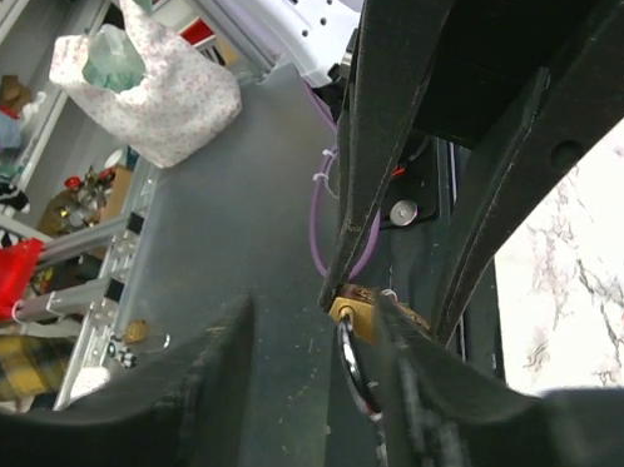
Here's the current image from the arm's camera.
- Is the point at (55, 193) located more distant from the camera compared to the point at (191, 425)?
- Yes
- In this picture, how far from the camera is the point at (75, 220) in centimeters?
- ~207 cm
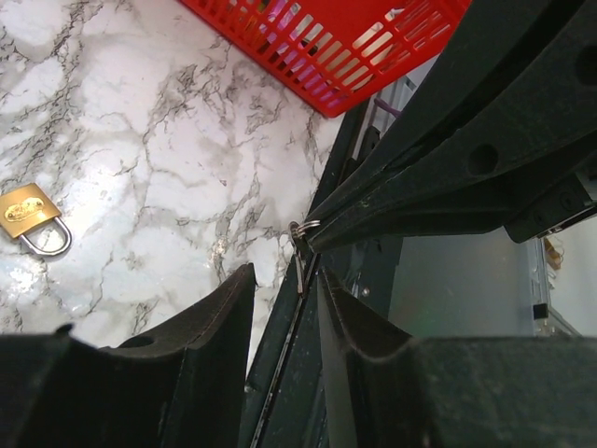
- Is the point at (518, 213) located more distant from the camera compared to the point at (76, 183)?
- No
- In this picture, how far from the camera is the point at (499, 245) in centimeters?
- ~74 cm
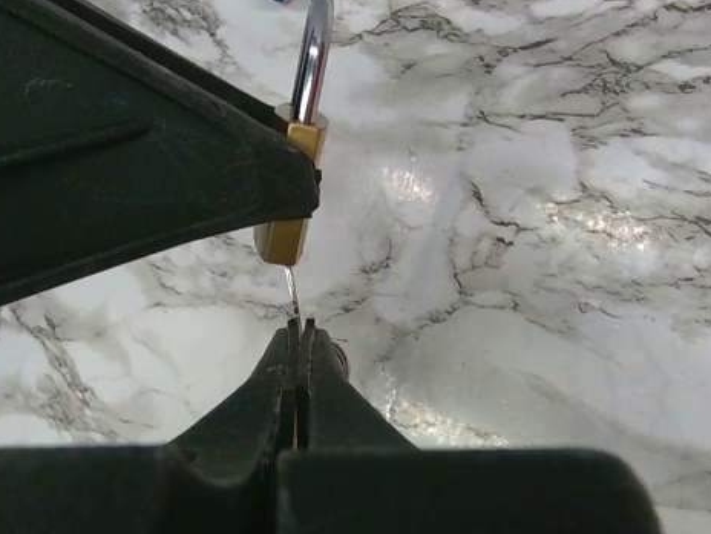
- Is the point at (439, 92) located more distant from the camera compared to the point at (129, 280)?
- No
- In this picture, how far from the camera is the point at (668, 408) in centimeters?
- ~20 cm
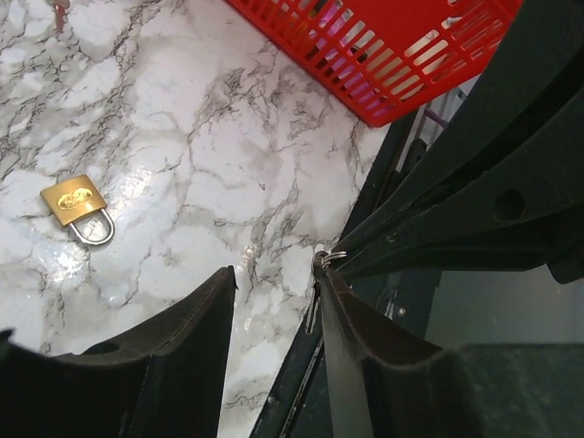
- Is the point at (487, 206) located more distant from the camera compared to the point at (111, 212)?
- No
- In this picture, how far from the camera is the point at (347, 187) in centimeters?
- ~48 cm
